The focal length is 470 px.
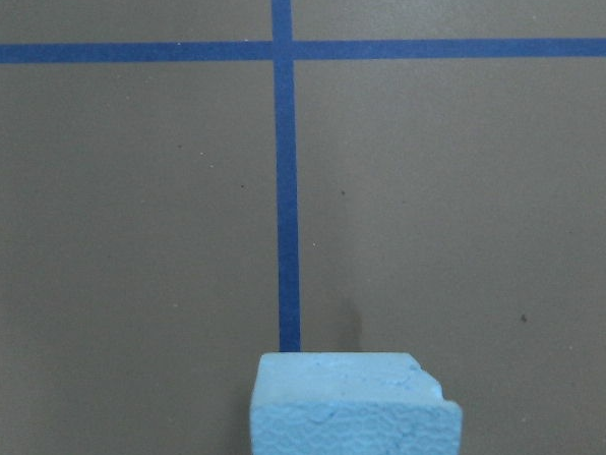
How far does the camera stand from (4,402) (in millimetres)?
212

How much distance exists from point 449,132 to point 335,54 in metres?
0.069

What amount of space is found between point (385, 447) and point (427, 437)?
12mm

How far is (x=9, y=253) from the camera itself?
0.717 feet

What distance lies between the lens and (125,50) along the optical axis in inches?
9.08

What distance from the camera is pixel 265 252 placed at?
0.223m

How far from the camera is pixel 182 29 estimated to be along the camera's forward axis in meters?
0.233

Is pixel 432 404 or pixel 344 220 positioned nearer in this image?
pixel 432 404

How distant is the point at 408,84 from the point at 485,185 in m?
0.063

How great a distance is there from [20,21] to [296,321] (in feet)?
0.651

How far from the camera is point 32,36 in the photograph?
0.753 feet

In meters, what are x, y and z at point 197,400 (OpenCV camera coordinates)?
(-0.048, 0.079, 0.215)

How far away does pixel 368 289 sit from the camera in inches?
8.79

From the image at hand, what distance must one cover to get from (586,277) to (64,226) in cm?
25.0

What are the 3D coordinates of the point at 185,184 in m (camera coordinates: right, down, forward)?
(-0.056, -0.020, 0.225)

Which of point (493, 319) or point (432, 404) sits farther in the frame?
point (493, 319)

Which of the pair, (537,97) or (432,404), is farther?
(537,97)

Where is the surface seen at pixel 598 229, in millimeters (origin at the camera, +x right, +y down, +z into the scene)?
(145, 1, 231)

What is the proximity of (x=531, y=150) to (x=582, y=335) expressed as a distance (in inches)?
3.65

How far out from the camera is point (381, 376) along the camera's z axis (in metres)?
0.151

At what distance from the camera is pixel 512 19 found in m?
0.240
